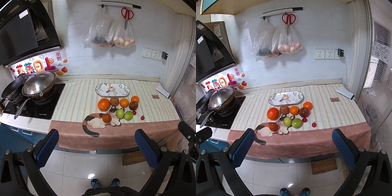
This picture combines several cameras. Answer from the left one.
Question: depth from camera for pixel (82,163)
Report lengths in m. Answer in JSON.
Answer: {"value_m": 0.961}

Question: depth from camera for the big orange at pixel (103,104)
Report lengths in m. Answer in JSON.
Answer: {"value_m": 0.573}

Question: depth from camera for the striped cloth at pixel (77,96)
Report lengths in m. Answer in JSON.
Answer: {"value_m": 0.713}

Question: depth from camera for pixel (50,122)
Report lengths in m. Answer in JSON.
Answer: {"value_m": 0.542}

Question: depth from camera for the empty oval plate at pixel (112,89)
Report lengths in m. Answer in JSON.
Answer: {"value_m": 0.748}

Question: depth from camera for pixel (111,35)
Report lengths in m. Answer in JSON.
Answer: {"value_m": 0.504}

